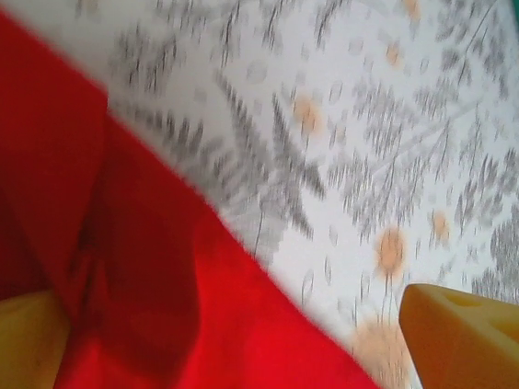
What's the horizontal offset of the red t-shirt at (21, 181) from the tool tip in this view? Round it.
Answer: Left by 5 cm
